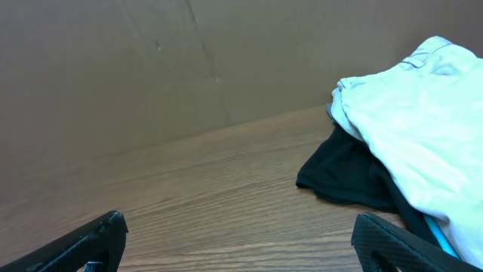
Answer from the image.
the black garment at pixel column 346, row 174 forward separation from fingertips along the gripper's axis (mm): 211
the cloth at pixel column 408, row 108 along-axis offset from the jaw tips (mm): 263
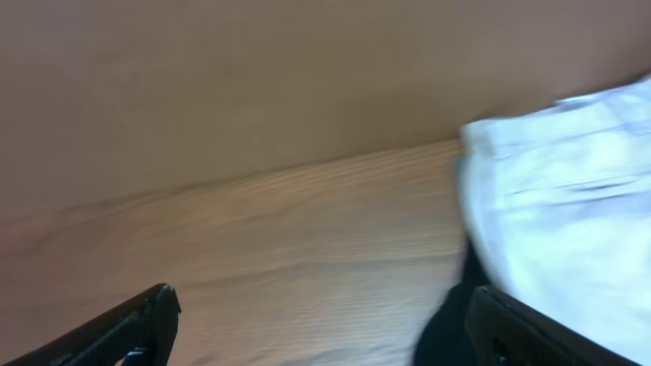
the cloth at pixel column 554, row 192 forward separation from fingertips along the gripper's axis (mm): 219
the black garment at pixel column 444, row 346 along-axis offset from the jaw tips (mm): 151
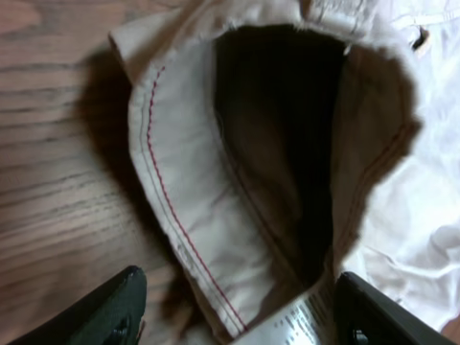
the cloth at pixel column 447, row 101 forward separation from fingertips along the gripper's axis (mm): 194
